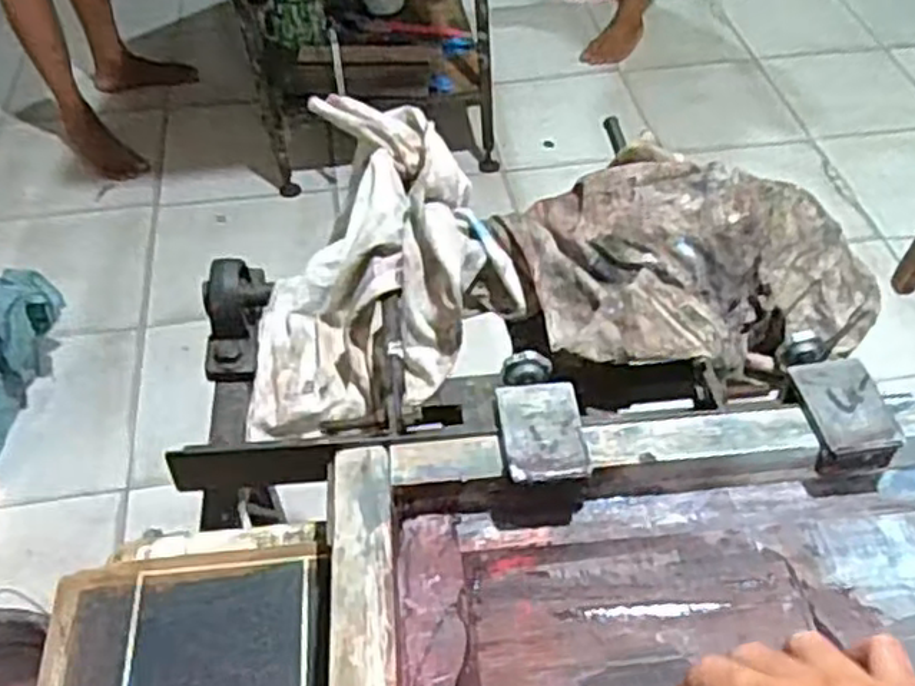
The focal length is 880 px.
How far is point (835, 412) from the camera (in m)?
0.596
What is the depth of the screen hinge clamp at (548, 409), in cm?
58.4
